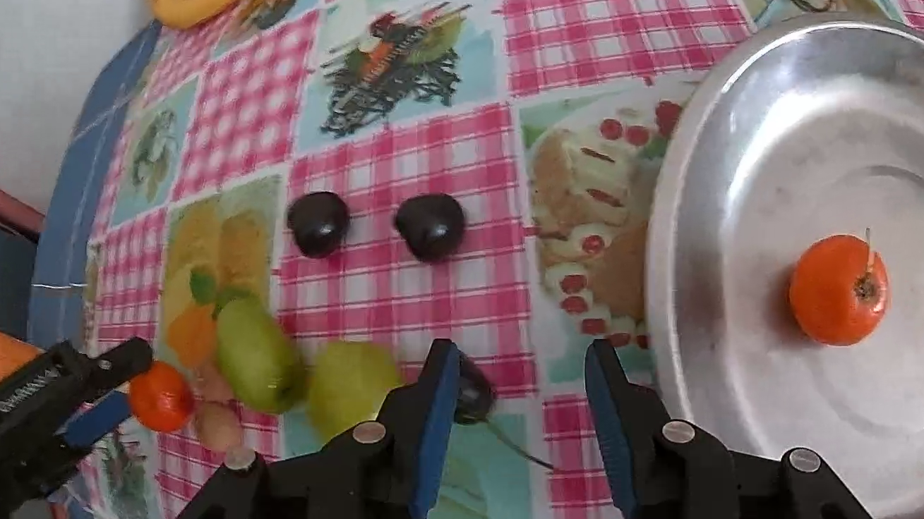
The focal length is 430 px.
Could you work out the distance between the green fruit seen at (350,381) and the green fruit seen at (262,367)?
4.2 cm
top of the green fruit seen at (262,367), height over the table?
3.2 cm
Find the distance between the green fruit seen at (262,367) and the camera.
14.1 cm
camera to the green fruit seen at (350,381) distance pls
13.2 cm
